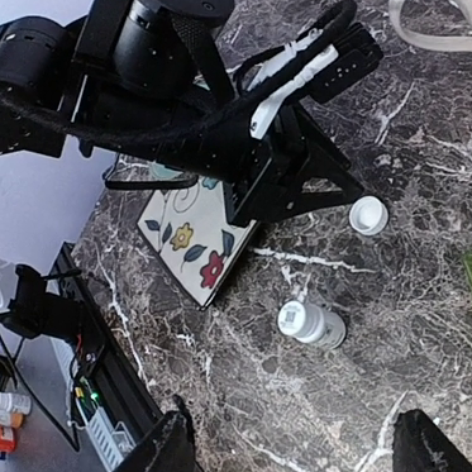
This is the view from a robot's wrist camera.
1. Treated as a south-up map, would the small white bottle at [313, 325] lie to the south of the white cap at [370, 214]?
no
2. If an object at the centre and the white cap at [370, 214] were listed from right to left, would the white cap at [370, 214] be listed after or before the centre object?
before
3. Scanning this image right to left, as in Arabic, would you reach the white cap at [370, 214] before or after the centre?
before
